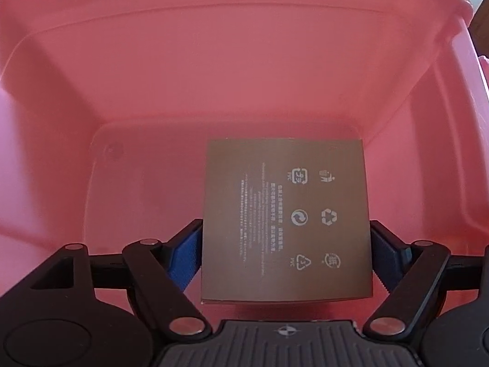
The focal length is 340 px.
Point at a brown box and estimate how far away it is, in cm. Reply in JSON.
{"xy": [286, 215], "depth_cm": 12.5}
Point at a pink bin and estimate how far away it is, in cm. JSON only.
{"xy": [231, 31], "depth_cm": 18.5}
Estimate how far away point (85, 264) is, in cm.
7.8
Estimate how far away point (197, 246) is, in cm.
12.2
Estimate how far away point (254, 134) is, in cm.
26.2
